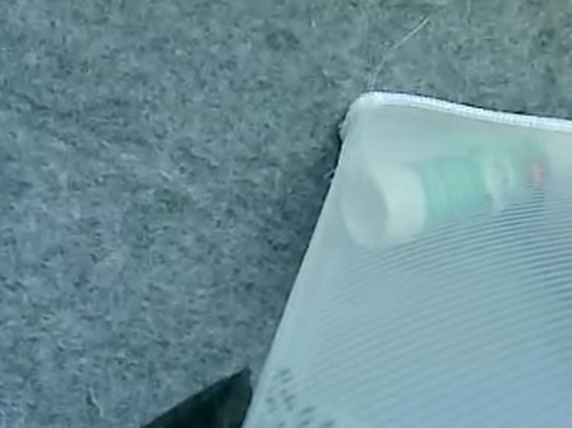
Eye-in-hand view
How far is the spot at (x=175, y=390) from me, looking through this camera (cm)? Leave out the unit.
26.4
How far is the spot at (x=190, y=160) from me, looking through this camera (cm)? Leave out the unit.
26.8
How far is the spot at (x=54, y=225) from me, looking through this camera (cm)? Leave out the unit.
26.6
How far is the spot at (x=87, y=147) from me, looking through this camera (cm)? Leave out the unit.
26.7
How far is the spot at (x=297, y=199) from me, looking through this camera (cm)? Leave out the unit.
26.8
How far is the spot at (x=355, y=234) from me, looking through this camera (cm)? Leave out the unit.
23.5
